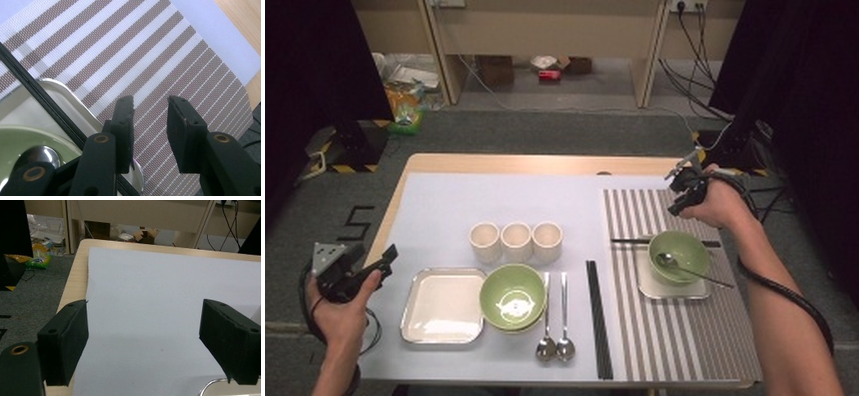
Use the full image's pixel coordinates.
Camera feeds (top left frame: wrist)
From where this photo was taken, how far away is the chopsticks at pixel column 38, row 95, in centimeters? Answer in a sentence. The estimated depth of the chopsticks at pixel column 38, row 95 from the camera is 15.1 centimeters.
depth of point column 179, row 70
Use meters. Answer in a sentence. Measured from the camera, point column 179, row 70 is 0.202 meters away.
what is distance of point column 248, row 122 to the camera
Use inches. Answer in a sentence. The camera sees point column 248, row 122 at a depth of 9.7 inches.
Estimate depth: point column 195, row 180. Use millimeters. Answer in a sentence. The depth of point column 195, row 180 is 220 millimeters.
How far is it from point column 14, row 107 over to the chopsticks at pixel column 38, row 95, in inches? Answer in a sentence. The Euclidean distance from point column 14, row 107 to the chopsticks at pixel column 38, row 95 measures 1.4 inches.
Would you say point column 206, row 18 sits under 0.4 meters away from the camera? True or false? true
